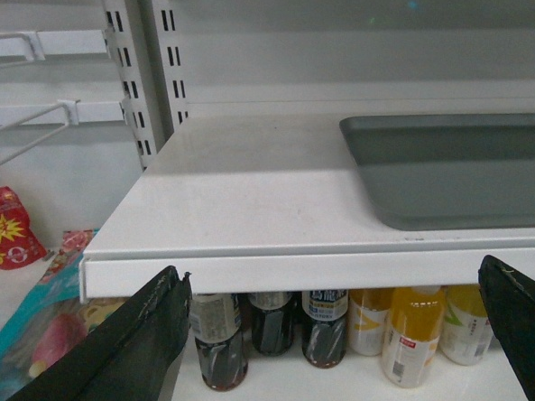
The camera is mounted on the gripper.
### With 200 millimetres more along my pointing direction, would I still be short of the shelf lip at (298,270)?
No.

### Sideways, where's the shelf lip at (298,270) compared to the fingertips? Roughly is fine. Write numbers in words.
Five millimetres to the left.

